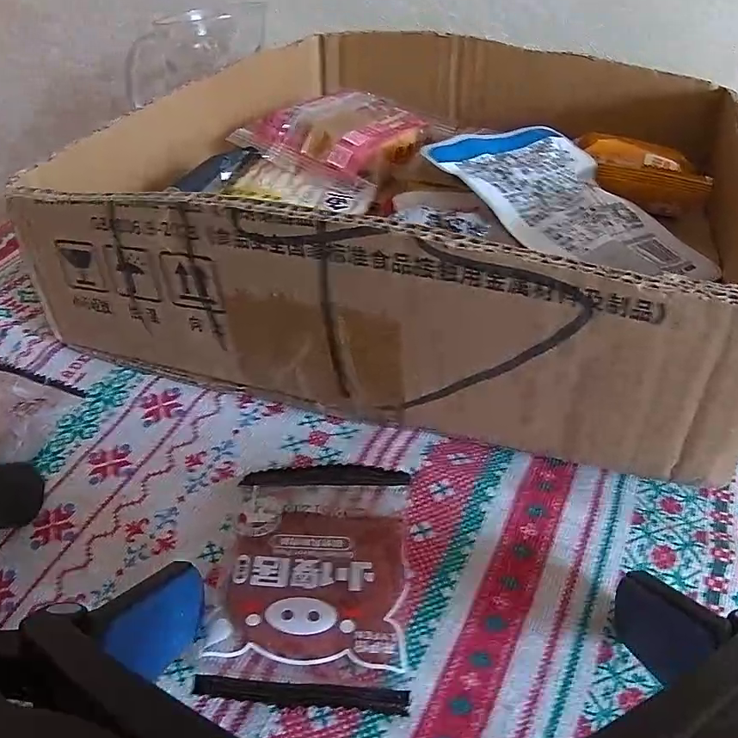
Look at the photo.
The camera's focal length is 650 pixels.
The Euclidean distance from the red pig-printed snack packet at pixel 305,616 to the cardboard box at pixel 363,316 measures 8 centimetres.
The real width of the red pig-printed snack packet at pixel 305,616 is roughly 5 centimetres.
